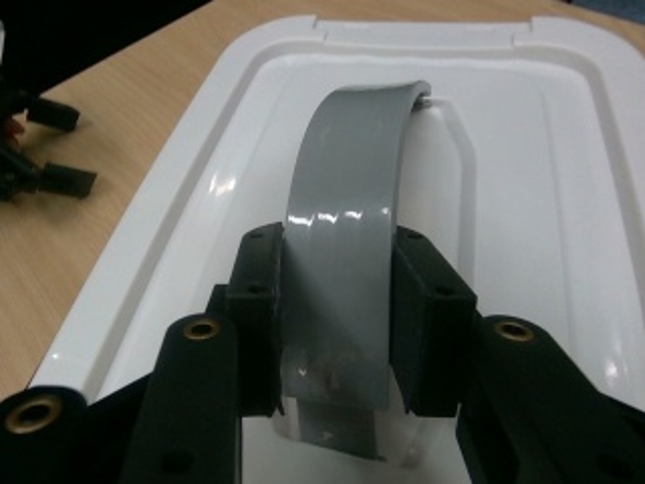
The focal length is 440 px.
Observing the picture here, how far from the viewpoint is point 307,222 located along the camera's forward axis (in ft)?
0.387

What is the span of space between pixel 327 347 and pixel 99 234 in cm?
27.5

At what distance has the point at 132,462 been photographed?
46mm

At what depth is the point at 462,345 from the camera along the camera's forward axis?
0.079 m

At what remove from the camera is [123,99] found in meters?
0.422

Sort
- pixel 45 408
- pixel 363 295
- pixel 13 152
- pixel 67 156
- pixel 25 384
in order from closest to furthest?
pixel 45 408, pixel 363 295, pixel 25 384, pixel 13 152, pixel 67 156

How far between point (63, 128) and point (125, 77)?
94mm

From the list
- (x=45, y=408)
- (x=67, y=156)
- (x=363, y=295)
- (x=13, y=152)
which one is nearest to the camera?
(x=45, y=408)

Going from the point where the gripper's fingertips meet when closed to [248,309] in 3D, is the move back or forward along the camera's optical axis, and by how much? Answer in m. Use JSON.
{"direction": "back", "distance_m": 0.036}

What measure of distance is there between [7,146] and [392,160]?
30.7 cm

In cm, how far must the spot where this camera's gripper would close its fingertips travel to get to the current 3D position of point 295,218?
1.6

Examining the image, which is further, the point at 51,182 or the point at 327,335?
the point at 51,182

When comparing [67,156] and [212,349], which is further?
[67,156]

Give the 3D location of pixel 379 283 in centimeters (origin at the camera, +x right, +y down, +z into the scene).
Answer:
(1.3, 1.0, 10.3)

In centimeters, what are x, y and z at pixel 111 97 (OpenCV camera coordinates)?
(-21.3, -14.6, 42.6)

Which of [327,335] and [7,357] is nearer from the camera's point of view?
[327,335]

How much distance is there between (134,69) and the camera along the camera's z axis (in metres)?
0.452

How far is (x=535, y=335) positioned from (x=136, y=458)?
0.206 ft

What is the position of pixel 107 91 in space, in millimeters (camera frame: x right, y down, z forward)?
(-221, -155, 432)

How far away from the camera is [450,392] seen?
83 mm

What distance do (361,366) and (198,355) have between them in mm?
55

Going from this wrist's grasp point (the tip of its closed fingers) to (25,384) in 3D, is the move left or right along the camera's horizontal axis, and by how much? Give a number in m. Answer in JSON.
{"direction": "left", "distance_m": 0.186}

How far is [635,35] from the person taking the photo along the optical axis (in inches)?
16.69

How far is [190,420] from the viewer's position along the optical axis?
0.053 meters

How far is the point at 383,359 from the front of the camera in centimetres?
10.6

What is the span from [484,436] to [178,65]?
0.472m

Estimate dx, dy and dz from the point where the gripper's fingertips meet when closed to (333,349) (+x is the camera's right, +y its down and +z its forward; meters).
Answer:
(0.003, 0.021, 0.000)
